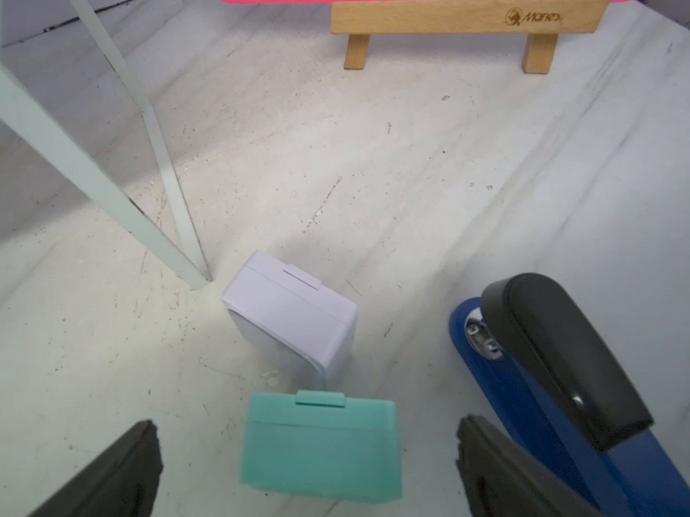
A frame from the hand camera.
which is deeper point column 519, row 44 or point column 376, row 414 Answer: Point column 519, row 44.
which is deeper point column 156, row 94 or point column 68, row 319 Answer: Point column 156, row 94.
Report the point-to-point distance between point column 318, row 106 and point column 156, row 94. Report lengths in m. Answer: 0.173 metres.
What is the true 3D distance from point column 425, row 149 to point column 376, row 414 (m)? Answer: 0.199 metres.
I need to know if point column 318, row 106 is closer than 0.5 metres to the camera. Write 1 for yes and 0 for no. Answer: 1
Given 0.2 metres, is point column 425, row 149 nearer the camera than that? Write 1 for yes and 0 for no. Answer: 0
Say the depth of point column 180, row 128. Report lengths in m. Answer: 0.279 metres.
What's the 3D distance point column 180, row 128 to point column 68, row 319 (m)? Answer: 0.178 metres.
